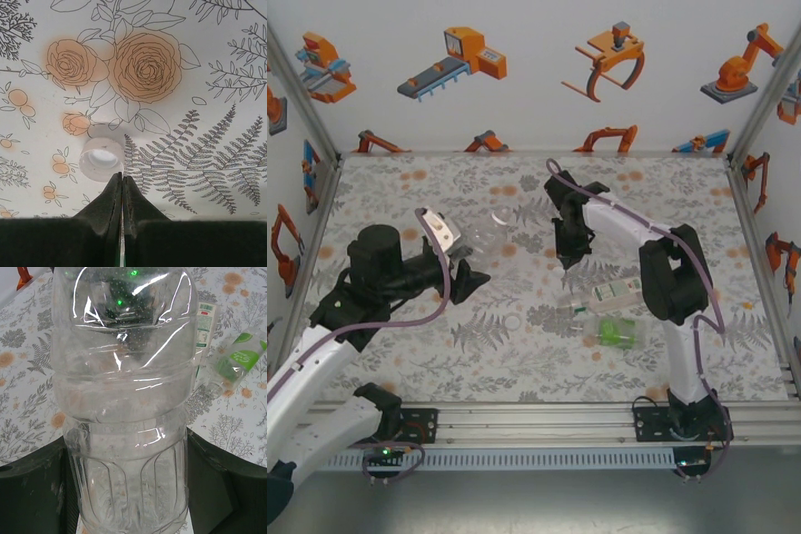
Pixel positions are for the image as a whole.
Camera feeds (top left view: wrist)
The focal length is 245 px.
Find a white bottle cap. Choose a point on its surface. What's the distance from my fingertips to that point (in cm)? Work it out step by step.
Where the fingertips would meet: at (122, 179), depth: about 14.9 cm
White bottle cap: at (99, 158), depth: about 17.1 cm
Ahead = object depth - fingertip depth = 17.1 - 14.9 = 2.2 cm
Right of the fingertips: about -1.6 cm
Down from the fingertips: about -1.2 cm
Straight-line distance = sqrt(ahead^2 + right^2 + down^2) = sqrt(2.2^2 + (-1.6)^2 + (-1.2)^2) = 3.0 cm
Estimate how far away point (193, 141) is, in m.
0.16
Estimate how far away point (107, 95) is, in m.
0.14
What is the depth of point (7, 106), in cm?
15.6
